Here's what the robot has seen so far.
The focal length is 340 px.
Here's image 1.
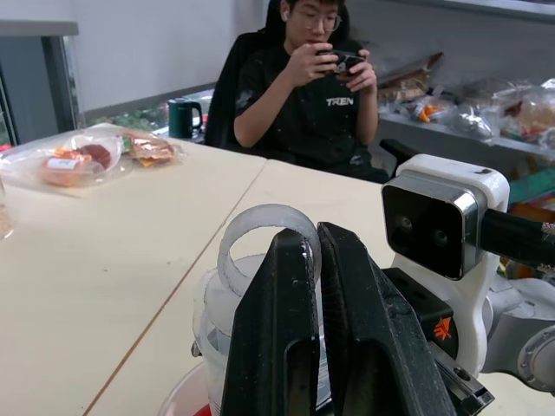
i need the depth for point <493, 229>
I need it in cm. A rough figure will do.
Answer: Estimated at 13 cm.
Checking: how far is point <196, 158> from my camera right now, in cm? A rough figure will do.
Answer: Somewhere near 65 cm.
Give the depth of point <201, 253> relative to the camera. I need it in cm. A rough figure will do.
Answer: It's 41 cm away.
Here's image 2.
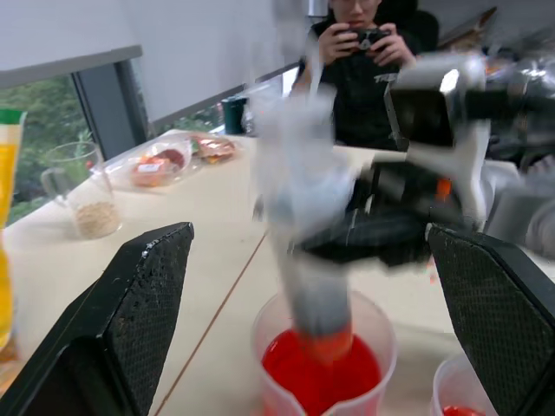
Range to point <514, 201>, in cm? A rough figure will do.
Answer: Somewhere near 22 cm.
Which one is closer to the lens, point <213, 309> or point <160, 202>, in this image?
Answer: The closer one is point <213, 309>.
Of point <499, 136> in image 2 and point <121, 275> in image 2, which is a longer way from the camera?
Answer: Point <499, 136> in image 2 is the more distant one.
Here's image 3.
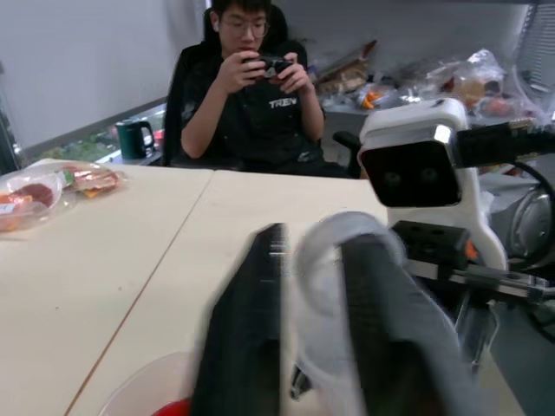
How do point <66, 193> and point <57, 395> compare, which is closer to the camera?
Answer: I'd say point <57, 395>.
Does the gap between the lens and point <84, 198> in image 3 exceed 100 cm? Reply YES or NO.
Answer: NO
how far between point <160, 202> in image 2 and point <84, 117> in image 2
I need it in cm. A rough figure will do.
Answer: Close to 66 cm.
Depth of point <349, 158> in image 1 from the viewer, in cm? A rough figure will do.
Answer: That's 106 cm.
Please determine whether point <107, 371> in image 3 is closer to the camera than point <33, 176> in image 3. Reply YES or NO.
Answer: YES
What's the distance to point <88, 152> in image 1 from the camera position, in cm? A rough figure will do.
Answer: It's roughly 52 cm from the lens.
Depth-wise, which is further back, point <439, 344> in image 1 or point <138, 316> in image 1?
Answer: The farther one is point <138, 316> in image 1.
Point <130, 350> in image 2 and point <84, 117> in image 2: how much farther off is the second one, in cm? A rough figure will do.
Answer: The gap is 96 cm.
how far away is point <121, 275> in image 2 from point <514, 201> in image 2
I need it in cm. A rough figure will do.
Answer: About 24 cm.
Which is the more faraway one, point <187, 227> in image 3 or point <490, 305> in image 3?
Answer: It's point <187, 227> in image 3.
